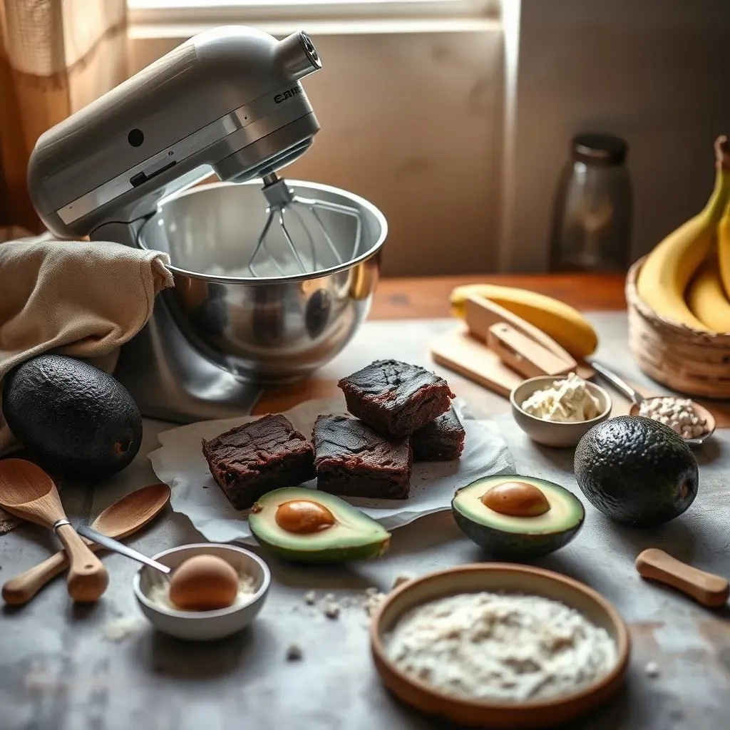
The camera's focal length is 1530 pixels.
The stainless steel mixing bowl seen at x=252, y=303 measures 0.2 m across.
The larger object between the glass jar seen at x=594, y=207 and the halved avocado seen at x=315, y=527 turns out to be the glass jar.
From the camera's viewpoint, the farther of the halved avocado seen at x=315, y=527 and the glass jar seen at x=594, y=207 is the glass jar.
